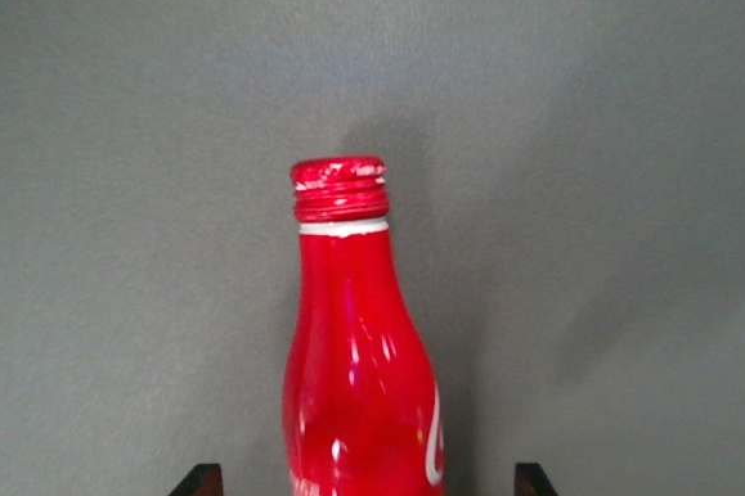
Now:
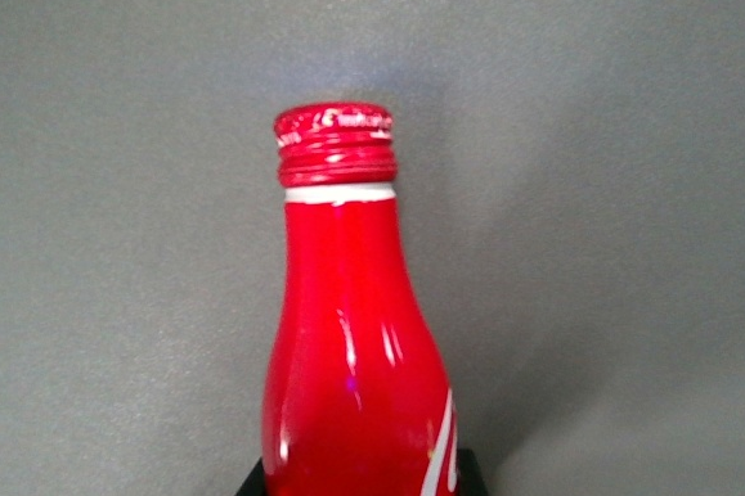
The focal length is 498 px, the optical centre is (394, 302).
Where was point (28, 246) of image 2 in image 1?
[53, 261]
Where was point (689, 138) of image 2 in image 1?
[617, 167]
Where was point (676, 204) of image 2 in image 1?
[607, 223]
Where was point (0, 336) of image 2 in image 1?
[29, 339]
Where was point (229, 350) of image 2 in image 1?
[229, 349]
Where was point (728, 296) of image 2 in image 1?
[653, 299]
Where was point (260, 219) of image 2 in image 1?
[254, 237]
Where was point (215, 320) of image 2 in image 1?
[216, 323]
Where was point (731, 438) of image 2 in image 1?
[657, 418]
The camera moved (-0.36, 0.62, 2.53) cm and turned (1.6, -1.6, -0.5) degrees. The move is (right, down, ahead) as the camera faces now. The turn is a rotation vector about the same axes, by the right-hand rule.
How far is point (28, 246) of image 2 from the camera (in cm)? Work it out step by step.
Same point in image 1: (53, 261)
Lens distortion: small
With the camera's turn undone = (53, 261) rotated by (-1.6, 1.6, 0.5) degrees = (74, 273)
Parallax in x = 74 − 28 = 46 px
Pixels from centre = 74 − 394 = -320 px
Depth = (focal length × move right − pixels from centre × move ahead) ÷ parallax = (498 × (-0.36) − (-320) × 2.53) ÷ 46 = (-179.28 − (-809.6)) ÷ 46 = 630.32 ÷ 46 = 13.7 cm
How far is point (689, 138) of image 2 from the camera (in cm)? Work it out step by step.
Same point in image 1: (617, 167)
Lens distortion: small
With the camera's turn undone = (617, 167) rotated by (-1.6, 1.6, 0.5) degrees = (633, 182)
Parallax in x = 633 − 689 = -56 px
Pixels from centre = 633 − 394 = 239 px
Depth = (focal length × move right − pixels from centre × move ahead) ÷ parallax = (498 × (-0.36) − 239 × 2.53) ÷ (-56) = (-179.28 − 604.67) ÷ (-56) = -783.95 ÷ (-56) = 14.0 cm
